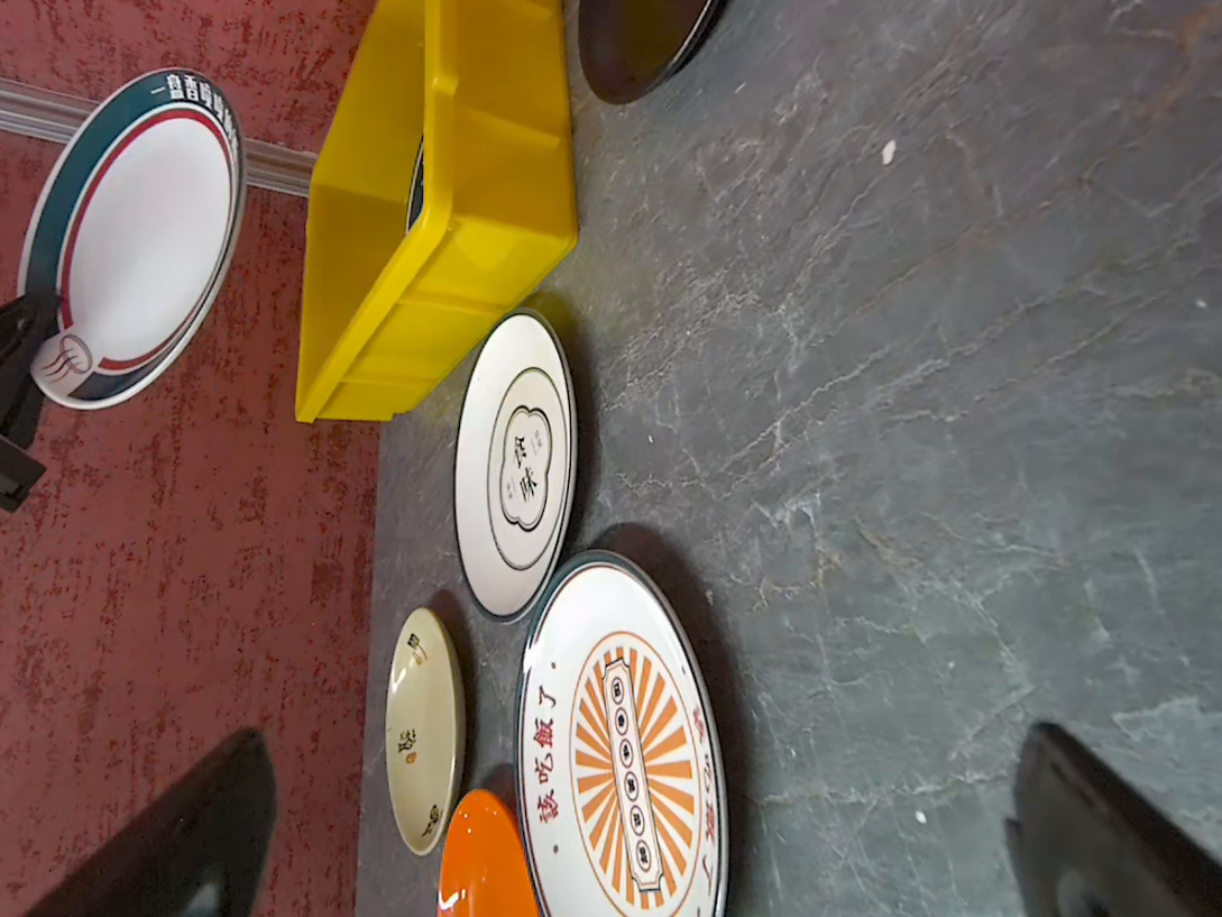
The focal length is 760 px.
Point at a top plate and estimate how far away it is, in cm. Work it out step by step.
Location: (132, 231)
Edges: (69, 405), (191, 72)
Size in the image = sqrt((191 - 69)**2 + (405 - 72)**2) = 355 px
Real size ~ 18.5 cm
Distance from the camera = focal length * real size / size in the image = 760 * 18.5 / 355 = 39.6 cm
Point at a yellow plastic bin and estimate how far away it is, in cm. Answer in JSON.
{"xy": [455, 104], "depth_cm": 42.8}
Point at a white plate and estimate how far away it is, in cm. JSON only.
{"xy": [506, 493], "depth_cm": 49.9}
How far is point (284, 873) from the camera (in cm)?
70.4
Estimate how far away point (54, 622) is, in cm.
65.9
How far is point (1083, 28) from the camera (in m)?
0.215
